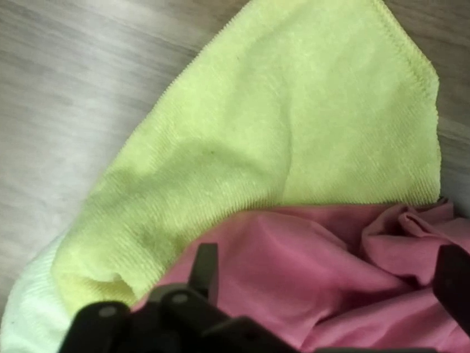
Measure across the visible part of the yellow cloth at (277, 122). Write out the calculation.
True size: about 20.0 cm
Endpoints: (98, 183), (433, 70)
Apparent size = sqrt((433 - 98)^2 + (183 - 70)^2) = 354 px
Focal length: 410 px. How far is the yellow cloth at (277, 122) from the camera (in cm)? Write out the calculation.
Distance = focal length * true size / apparent size = 410 * 20.0 / 354 = 23.2 cm
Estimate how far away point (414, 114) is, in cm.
23.6
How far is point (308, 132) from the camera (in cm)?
23.4
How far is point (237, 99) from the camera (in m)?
0.227
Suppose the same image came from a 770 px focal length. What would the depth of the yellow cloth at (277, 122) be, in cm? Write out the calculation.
Distance = focal length * true size / apparent size = 770 * 20.0 / 354 = 43.5 cm
